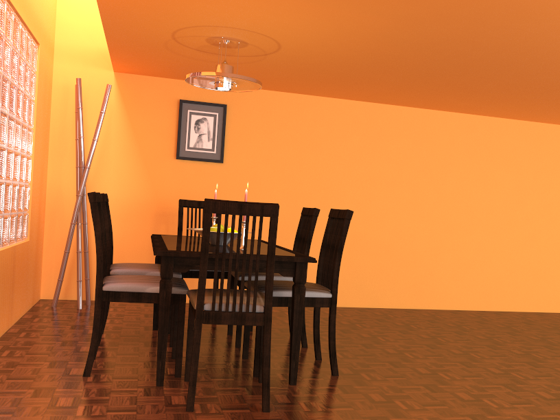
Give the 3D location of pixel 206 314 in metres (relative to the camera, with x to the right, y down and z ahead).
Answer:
(-0.28, 0.40, 2.31)

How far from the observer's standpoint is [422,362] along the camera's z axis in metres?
3.26

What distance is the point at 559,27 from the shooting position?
2813mm

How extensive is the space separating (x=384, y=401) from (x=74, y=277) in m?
2.86

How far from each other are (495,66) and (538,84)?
1.82 feet

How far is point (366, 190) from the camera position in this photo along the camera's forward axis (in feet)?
16.6

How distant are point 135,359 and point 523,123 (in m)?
4.03

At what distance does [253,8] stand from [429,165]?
8.97 ft

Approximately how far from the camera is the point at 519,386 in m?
2.88

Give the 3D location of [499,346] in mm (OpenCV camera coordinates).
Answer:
(1402, 871, 3814)

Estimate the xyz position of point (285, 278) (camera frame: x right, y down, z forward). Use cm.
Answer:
(3, 38, 342)

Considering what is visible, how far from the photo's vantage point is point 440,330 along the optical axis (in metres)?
4.24

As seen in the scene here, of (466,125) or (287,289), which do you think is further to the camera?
(466,125)

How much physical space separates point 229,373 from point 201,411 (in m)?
0.54

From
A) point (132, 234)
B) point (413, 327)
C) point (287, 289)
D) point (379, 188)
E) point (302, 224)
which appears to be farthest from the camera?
point (379, 188)

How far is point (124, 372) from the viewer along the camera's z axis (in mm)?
2738

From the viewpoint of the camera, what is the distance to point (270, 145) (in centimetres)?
488

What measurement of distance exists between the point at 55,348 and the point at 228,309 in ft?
4.11

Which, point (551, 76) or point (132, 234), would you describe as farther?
point (132, 234)

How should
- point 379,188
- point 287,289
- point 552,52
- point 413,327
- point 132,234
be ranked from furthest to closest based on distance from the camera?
point 379,188
point 132,234
point 413,327
point 552,52
point 287,289

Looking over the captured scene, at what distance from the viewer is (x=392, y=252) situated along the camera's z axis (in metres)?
5.12

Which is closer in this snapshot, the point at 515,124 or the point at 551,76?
the point at 551,76

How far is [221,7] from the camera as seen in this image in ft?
9.59
